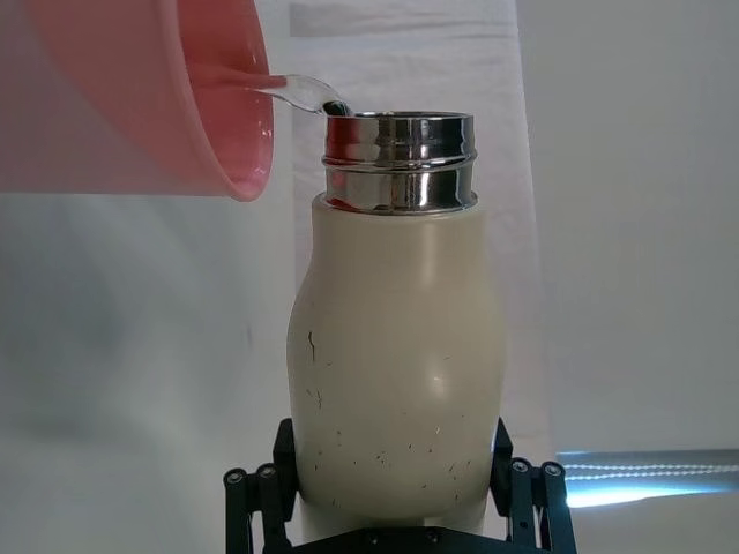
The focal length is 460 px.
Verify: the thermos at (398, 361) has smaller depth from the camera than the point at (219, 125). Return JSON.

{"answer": true}

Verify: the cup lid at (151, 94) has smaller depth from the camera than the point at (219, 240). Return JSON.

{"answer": true}

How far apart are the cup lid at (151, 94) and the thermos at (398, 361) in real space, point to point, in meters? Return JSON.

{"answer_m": 0.081}

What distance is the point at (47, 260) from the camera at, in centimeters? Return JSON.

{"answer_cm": 15.6}

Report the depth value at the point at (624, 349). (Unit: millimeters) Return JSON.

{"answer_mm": 724}

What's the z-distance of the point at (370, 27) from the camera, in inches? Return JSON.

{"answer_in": 24.9}

